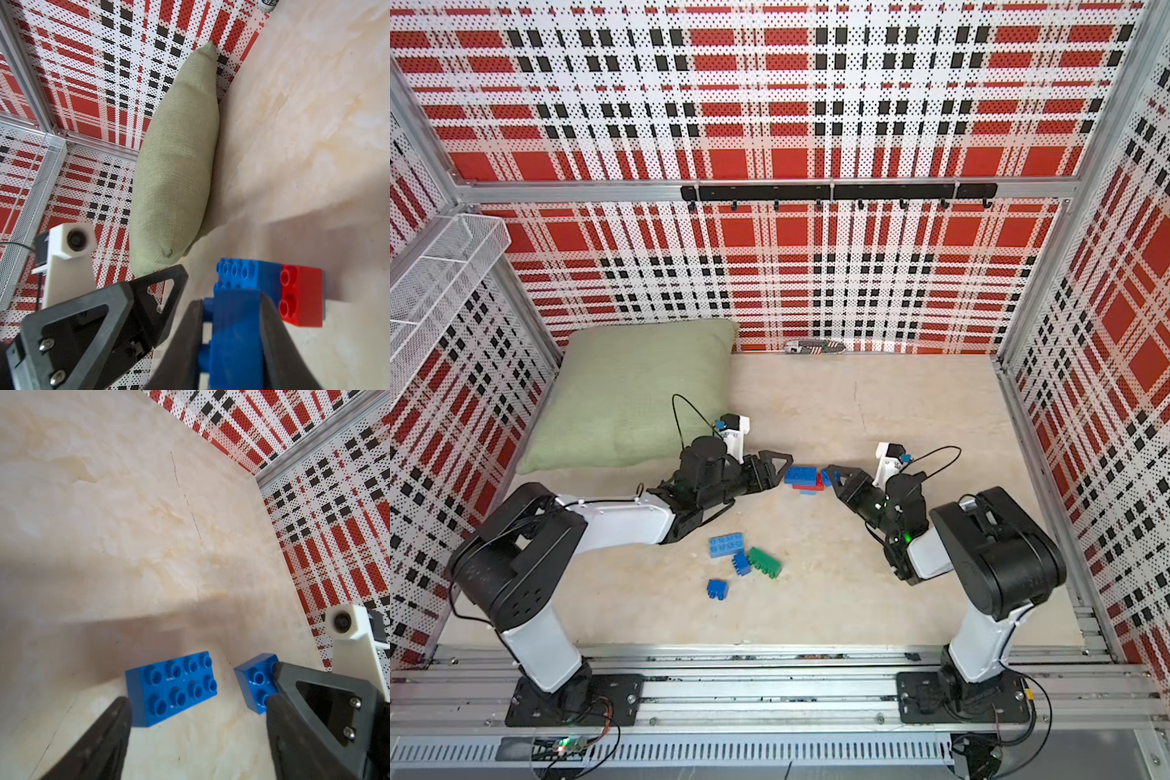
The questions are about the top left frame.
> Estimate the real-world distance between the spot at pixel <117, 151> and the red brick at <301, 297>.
32.8 inches
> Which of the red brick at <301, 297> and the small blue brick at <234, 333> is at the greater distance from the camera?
the red brick
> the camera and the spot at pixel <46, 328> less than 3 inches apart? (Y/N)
N
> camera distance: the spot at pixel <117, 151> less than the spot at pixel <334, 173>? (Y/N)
N
